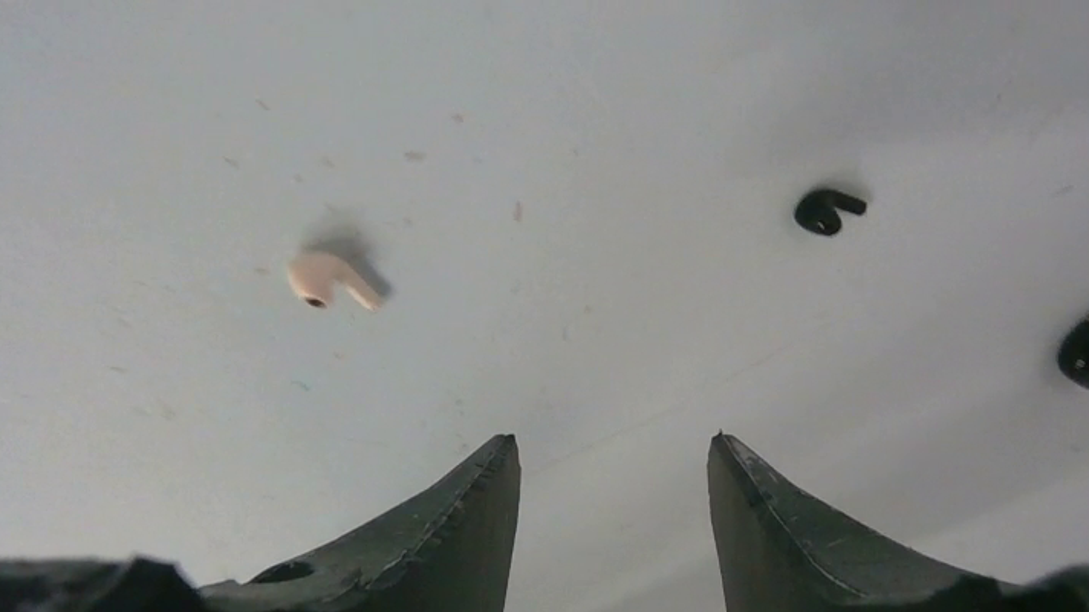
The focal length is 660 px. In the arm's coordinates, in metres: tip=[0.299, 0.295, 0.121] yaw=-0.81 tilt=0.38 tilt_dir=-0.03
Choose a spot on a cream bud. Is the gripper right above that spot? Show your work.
Cream bud: at (332, 279)
Going straight down, the gripper lands at: (533, 251)
Gap right in the image ~ -0.067 m
Gap up in the image ~ 0.000 m
Image right, in the arm's axes = (cos(yaw), sin(yaw)) = (cos(-0.81), sin(-0.81)) = (0.689, -0.724)
Image up, in the arm's axes = (-sin(yaw), cos(yaw)) = (0.724, 0.689)
Move = gap right * image right + gap up * image up = -0.067 * (0.689, -0.724) + 0.000 * (0.724, 0.689) = (-0.046, 0.049) m
Goal = tip + move = (0.299, 0.295) + (-0.046, 0.049) = (0.253, 0.344) m
Length of the move = sqrt((-0.046)**2 + 0.049**2) = 0.067 m
Lined up (within 0.02 m)? 0.067 >= 0.02, so no
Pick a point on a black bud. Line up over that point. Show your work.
Black bud: at (829, 208)
Going straight down, the gripper lands at: (533, 251)
Gap right in the image ~ 0.109 m
Gap up in the image ~ 0.008 m
Image right, in the arm's axes = (cos(yaw), sin(yaw)) = (cos(-0.81), sin(-0.81)) = (0.689, -0.724)
Image up, in the arm's axes = (-sin(yaw), cos(yaw)) = (0.724, 0.689)
Move = gap right * image right + gap up * image up = 0.109 * (0.689, -0.724) + 0.008 * (0.724, 0.689) = (0.081, -0.073) m
Goal = tip + move = (0.299, 0.295) + (0.081, -0.073) = (0.380, 0.222) m
Length of the move = sqrt(0.081**2 + (-0.073)**2) = 0.109 m
Lined up before moving (within 0.02 m)? 0.109 >= 0.02, so no
